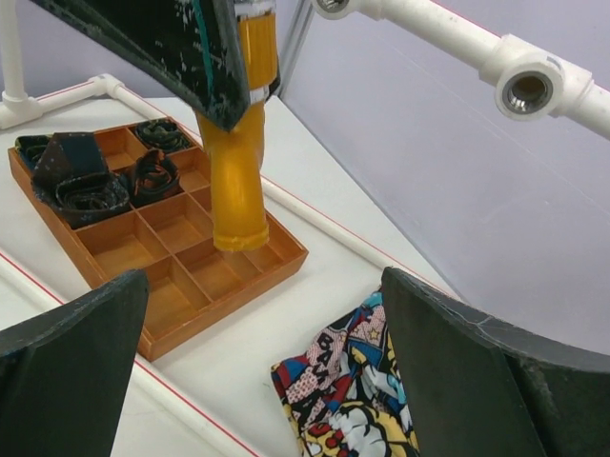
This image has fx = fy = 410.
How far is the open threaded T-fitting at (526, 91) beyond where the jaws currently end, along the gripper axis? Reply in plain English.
Approx. 15.6 cm.
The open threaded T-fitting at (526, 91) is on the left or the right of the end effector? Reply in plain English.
Confirmed: right.
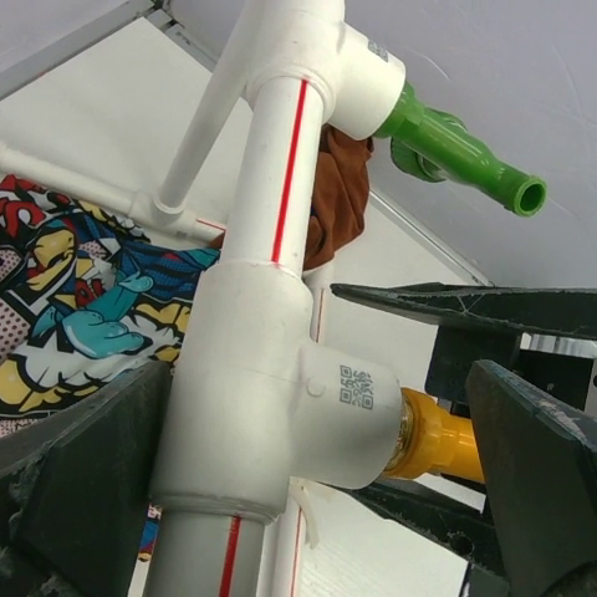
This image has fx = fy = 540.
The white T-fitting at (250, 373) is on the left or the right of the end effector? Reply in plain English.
Confirmed: left.
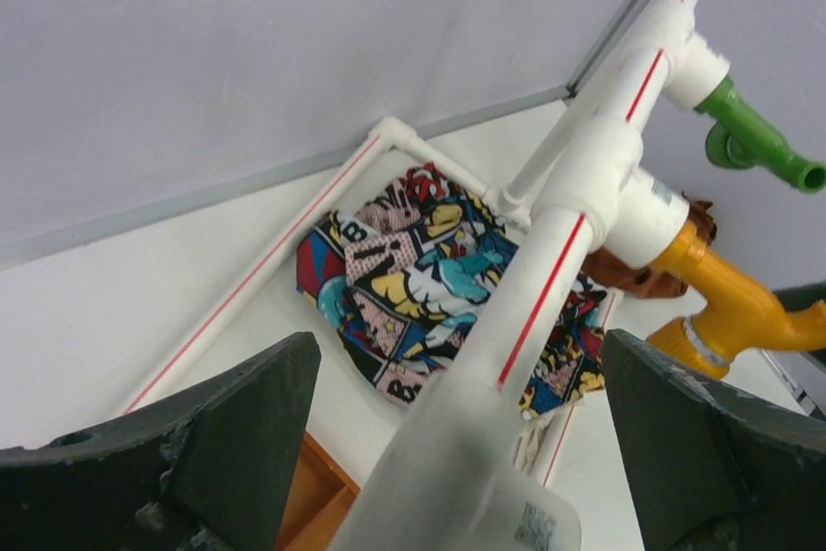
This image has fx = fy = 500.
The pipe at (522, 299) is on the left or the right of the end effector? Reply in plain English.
Confirmed: right.
